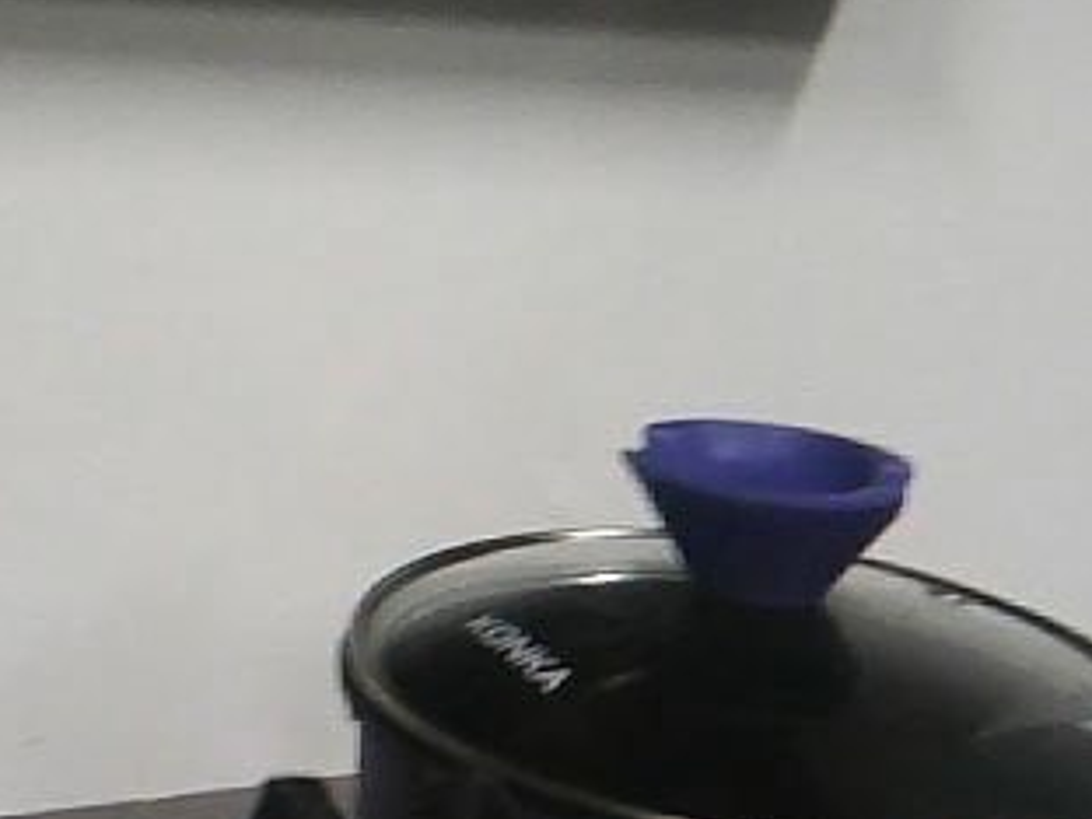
If you pull the pot located at (852, 803) toward the centre of the photo, on which side of it are you, right or left? Format: JSON
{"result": "left"}
Is the horizontal gap from the rounded blue lid knob to the left edge bigger than half the image width? Format: JSON
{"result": "yes"}
